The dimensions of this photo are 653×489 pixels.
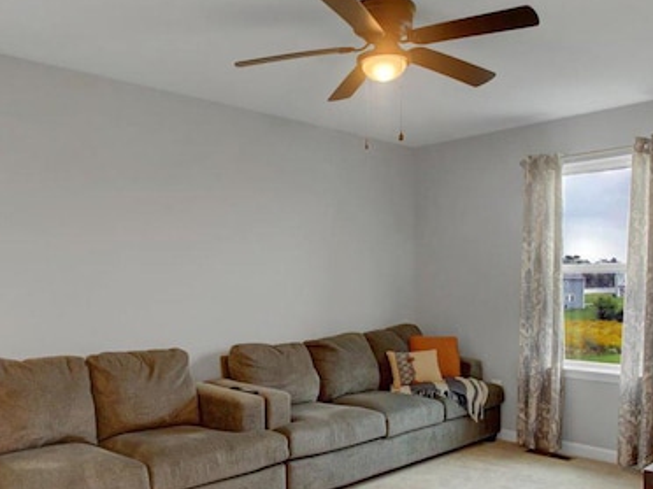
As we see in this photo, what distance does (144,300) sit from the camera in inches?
154

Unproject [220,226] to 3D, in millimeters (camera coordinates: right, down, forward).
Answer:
(-756, -122, 4351)

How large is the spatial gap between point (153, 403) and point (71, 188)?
136 centimetres

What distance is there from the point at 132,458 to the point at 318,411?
4.56 feet

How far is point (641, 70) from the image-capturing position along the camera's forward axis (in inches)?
153

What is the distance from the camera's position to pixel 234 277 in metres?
4.42

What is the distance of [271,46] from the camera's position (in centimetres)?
336

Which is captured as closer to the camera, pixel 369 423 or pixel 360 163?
pixel 369 423

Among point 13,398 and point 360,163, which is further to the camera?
point 360,163

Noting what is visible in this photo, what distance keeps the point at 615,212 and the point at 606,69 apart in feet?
4.66

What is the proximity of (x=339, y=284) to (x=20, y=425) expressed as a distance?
9.41 feet

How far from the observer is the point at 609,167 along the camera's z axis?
4.88 m

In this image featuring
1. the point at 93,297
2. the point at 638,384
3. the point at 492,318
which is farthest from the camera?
the point at 492,318

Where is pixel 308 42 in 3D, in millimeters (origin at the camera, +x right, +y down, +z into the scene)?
(-104, -1057, 3320)

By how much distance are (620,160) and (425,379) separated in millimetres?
2179

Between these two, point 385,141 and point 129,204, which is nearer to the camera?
point 129,204

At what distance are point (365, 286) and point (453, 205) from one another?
109 cm

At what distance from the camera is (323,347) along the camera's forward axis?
472 centimetres

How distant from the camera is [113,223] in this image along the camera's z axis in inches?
149

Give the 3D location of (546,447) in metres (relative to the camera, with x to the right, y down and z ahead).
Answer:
(1.67, 1.55, 4.77)

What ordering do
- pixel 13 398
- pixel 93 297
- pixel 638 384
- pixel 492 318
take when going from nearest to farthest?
pixel 13 398, pixel 93 297, pixel 638 384, pixel 492 318

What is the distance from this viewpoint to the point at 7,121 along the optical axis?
3.36 metres

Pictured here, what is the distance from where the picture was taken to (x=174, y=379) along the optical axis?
3664 millimetres
